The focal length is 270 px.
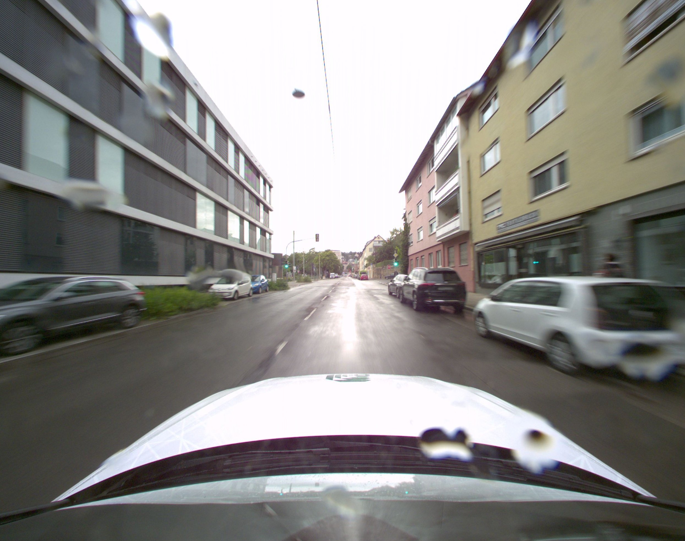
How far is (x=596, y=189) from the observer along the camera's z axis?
8286mm

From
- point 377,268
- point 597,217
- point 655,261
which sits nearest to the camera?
point 655,261

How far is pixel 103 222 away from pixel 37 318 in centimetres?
913

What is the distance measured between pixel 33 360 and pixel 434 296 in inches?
421

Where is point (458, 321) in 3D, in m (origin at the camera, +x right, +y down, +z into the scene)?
(3.65, 1.59, 8.37)

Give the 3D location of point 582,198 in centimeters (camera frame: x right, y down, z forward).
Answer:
(794, -234, 880)

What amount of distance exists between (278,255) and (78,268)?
39.2m

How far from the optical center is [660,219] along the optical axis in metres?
7.05

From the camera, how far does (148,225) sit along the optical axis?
1570cm

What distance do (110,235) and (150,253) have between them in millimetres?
2673

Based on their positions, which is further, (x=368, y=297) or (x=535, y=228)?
(x=368, y=297)

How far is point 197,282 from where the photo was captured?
2029 centimetres

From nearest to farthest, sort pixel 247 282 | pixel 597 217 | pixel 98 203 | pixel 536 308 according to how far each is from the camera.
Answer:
pixel 536 308, pixel 597 217, pixel 98 203, pixel 247 282

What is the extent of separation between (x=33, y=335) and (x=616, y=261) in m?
14.1

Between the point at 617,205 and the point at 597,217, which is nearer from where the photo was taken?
the point at 617,205

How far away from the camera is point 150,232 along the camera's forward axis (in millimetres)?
16034

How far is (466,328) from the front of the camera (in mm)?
7333

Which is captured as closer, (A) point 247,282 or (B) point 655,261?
(B) point 655,261

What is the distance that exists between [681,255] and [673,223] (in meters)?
0.89

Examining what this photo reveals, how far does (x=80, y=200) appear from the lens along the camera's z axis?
11512 mm

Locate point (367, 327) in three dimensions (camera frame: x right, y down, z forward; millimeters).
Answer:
(688, 1591, 7461)

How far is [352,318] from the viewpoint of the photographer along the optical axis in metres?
9.04

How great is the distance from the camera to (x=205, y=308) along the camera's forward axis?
40.0ft
